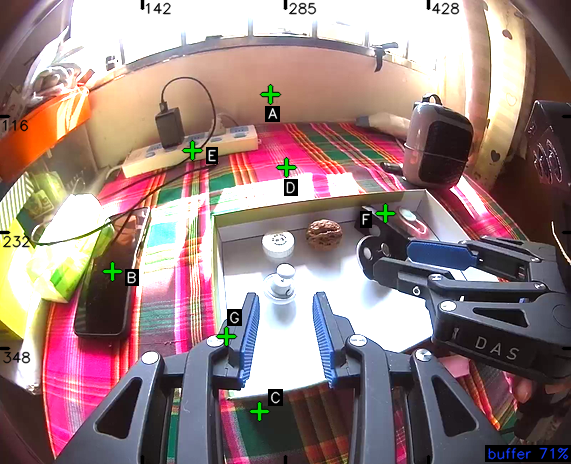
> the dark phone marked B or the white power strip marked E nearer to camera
The dark phone
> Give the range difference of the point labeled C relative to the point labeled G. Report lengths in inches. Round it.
1 inch
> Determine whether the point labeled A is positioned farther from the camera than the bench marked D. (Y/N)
Y
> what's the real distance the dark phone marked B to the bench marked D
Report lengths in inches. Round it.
10 inches
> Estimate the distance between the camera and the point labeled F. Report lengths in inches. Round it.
9 inches
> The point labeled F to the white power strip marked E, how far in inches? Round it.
12 inches
